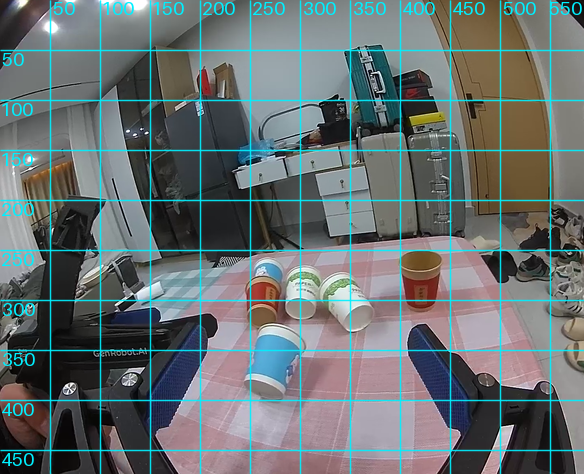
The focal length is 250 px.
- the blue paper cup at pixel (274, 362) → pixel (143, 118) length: 11 ft
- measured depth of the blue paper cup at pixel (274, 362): 1 ft
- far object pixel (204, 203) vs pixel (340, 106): Pixel (204, 203)
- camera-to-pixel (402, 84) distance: 5 ft
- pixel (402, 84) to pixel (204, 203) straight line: 7 ft
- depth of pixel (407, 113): 5 ft
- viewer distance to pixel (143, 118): 8 ft
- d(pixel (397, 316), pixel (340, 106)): 6 ft
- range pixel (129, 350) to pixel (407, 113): 7 ft
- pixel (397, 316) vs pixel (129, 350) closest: Pixel (129, 350)
